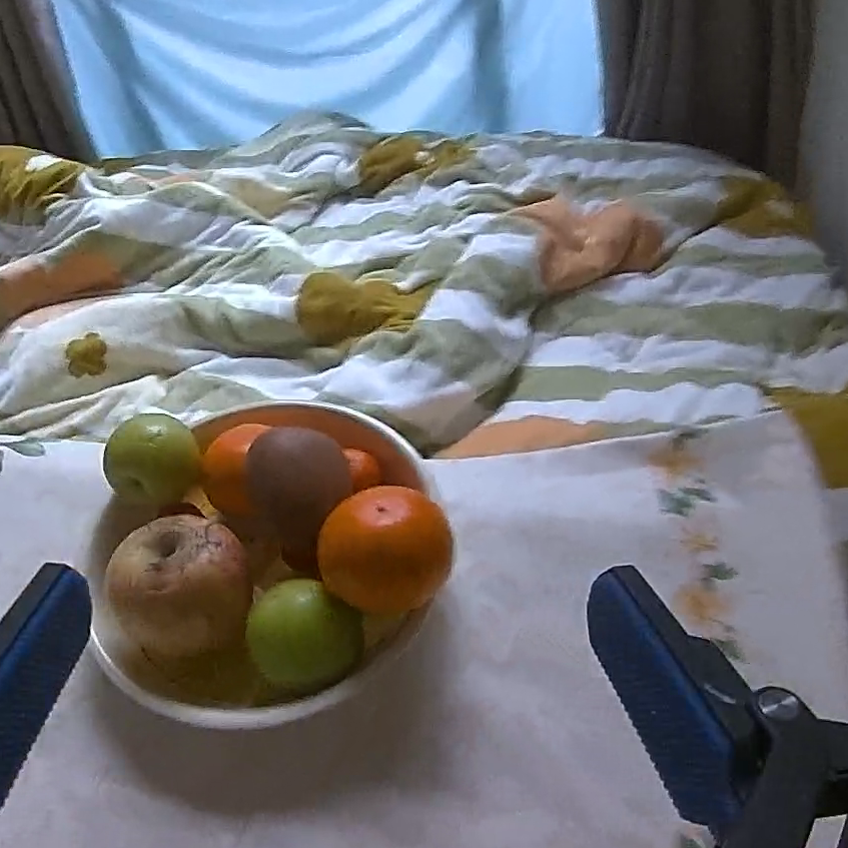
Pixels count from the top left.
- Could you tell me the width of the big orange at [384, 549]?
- Approx. 5.6 centimetres.
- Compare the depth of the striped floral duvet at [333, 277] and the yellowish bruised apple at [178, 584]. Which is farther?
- The striped floral duvet.
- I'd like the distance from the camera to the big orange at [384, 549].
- Approx. 24.8 centimetres.
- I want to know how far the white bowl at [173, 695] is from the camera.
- Approx. 26.6 centimetres.
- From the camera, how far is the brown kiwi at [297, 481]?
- Approx. 28.8 centimetres.
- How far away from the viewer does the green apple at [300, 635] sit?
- Approx. 25.1 centimetres.
